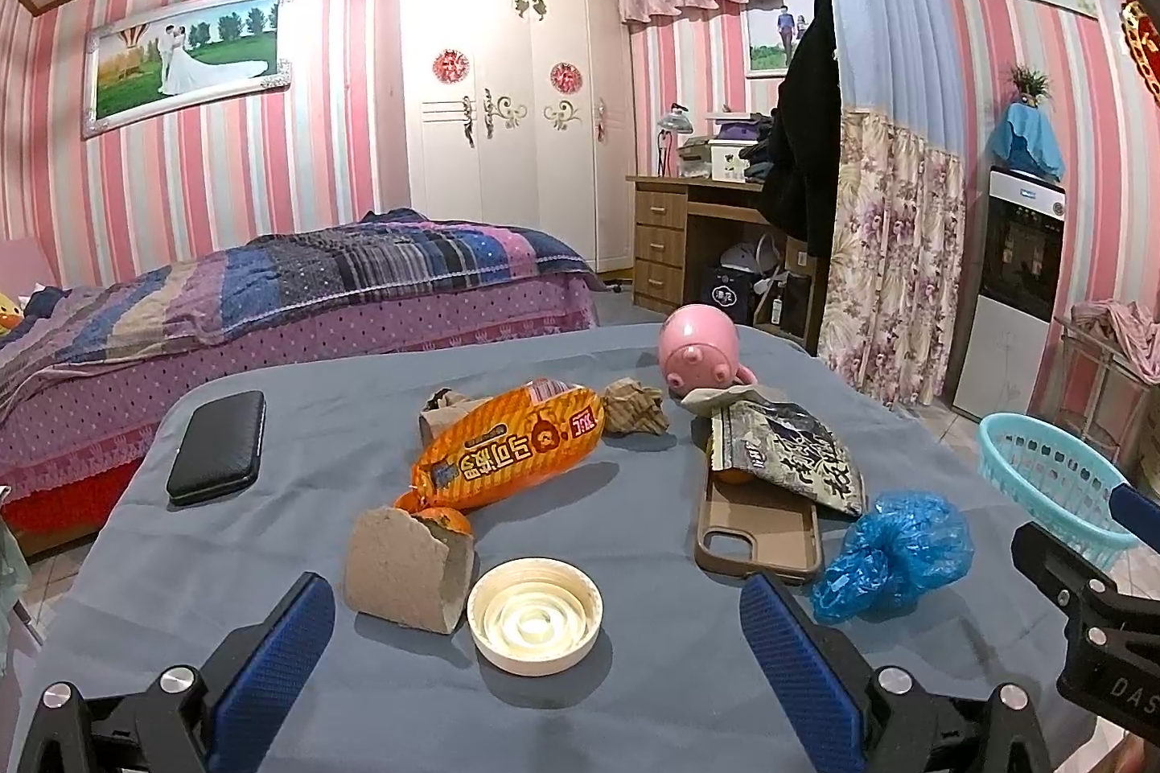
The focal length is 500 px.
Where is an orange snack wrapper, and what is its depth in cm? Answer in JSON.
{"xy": [507, 450], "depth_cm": 32.8}
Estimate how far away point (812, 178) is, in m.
1.39
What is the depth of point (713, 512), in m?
0.29
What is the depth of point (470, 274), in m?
1.24
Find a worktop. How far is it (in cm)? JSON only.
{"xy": [454, 771], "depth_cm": 16.2}
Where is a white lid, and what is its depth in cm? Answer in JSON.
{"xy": [536, 627], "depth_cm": 22.0}
